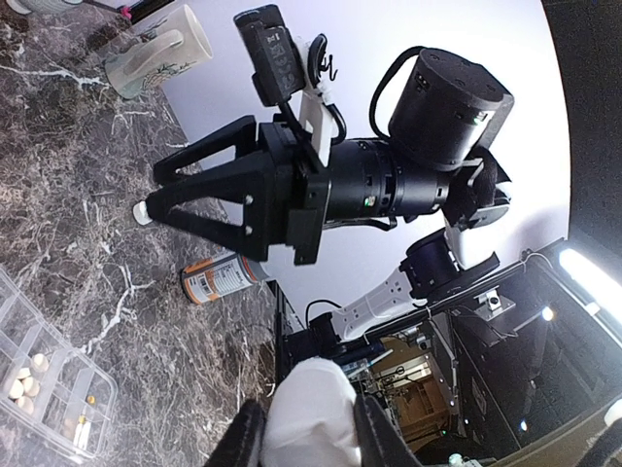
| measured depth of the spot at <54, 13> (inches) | 10.5 |
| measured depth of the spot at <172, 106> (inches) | 25.8 |
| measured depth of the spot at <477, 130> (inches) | 6.6 |
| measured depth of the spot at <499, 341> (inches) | 30.3 |
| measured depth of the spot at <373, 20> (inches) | 23.7 |
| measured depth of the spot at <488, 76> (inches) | 6.8 |
